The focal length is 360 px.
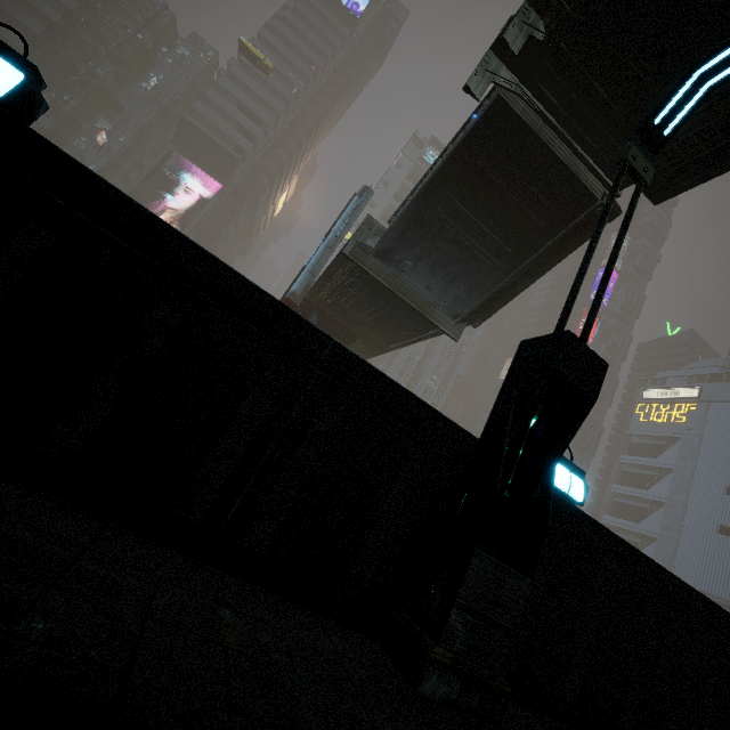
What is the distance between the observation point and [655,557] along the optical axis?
56.5 m

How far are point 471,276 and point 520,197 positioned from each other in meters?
2.86

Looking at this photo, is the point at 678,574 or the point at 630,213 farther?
the point at 678,574

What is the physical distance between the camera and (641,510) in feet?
204

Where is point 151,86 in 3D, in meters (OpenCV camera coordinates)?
(-31.84, -41.52, 54.34)

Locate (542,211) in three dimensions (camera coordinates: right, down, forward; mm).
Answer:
(5421, -4689, 11156)

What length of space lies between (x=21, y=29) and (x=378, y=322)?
67254 mm

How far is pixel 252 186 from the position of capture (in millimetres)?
59969

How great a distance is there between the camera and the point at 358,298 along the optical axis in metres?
16.2

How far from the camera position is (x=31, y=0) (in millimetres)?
47156

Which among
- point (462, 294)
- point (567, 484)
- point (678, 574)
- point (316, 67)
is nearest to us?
point (567, 484)

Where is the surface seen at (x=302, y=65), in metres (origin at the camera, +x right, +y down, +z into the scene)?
(-10.09, -48.60, 59.25)

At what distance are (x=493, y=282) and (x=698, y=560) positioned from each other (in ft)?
216

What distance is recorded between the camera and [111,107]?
53438 millimetres

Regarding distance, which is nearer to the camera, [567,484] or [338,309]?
[567,484]

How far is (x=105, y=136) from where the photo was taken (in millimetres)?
51281

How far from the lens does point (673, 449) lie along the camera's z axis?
206 ft

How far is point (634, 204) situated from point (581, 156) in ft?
26.5

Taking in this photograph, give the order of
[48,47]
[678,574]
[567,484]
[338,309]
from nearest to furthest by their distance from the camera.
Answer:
[567,484]
[338,309]
[48,47]
[678,574]

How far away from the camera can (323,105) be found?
219 ft

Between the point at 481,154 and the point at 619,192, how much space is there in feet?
14.1

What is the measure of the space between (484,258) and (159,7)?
7284cm
